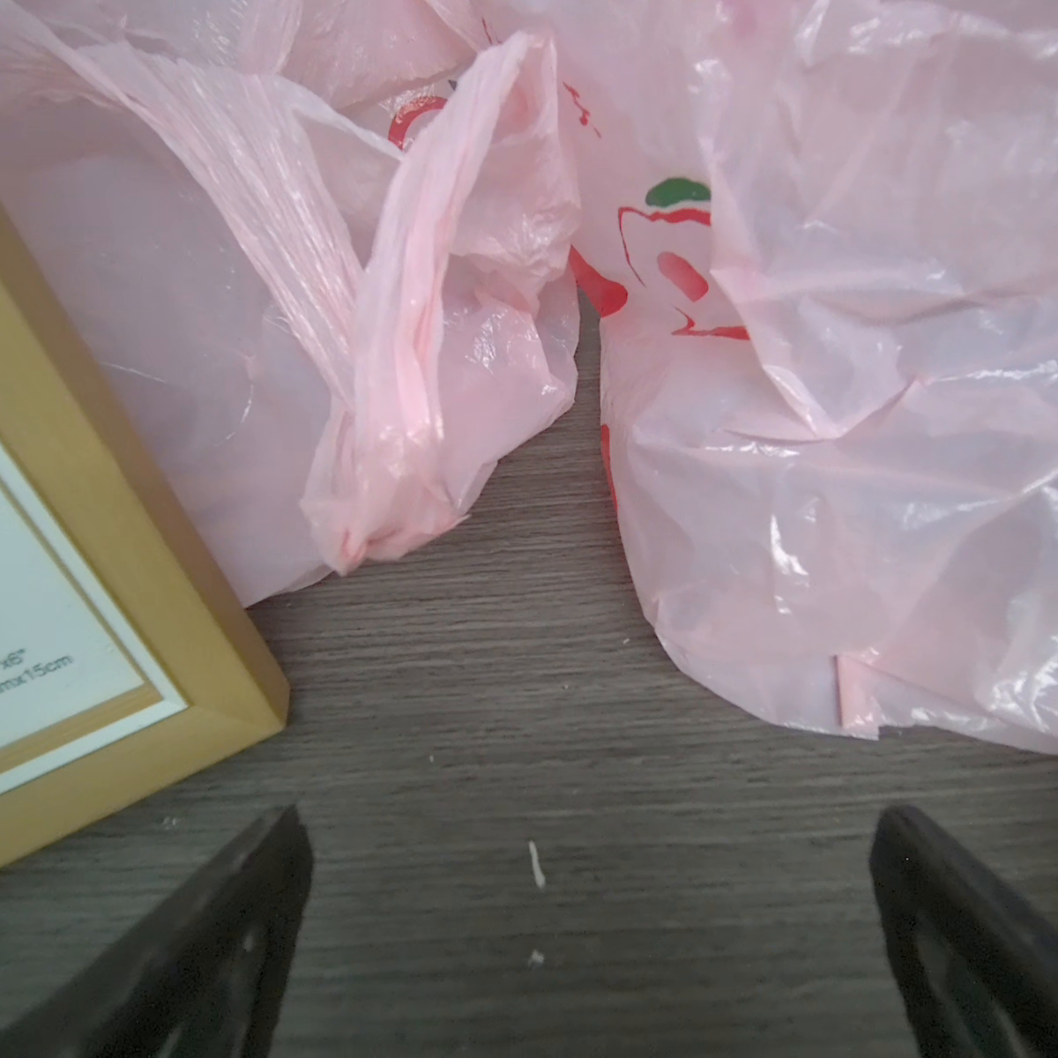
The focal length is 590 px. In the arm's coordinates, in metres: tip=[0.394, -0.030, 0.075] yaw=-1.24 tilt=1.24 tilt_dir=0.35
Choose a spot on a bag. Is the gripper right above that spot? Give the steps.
Bag: at (314, 288)
Where the gripper would land: (589, 934)
Offset right in the image ≈ -0.054 m
Offset up in the image ≈ 0.093 m
Image right, in the arm's axes = (cos(yaw), sin(yaw)) = (cos(-1.24), sin(-1.24)) = (0.325, -0.946)
Image up, in the arm's axes = (-sin(yaw), cos(yaw)) = (0.946, 0.325)
Move = offset right × image right + offset up × image up = -0.054 × (0.325, -0.946) + 0.093 × (0.946, 0.325) = (0.070, 0.081) m
New position = tip + move = (0.394, -0.030) + (0.070, 0.081) = (0.464, 0.051) m
Distance to move = √(0.070² + 0.081²) = 0.107 m
Lined up (within 0.02 m)? 0.107 ≥ 0.02, so no
